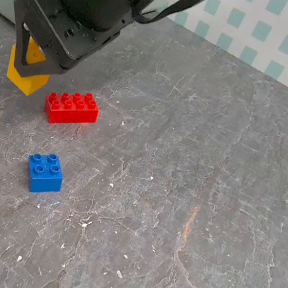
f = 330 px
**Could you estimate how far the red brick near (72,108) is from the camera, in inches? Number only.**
16.0

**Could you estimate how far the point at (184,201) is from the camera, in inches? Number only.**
14.8

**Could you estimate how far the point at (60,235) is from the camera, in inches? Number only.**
11.3

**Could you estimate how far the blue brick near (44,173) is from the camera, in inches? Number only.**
12.3

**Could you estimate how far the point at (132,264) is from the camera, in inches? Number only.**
11.5

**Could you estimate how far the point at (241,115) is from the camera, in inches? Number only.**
22.0

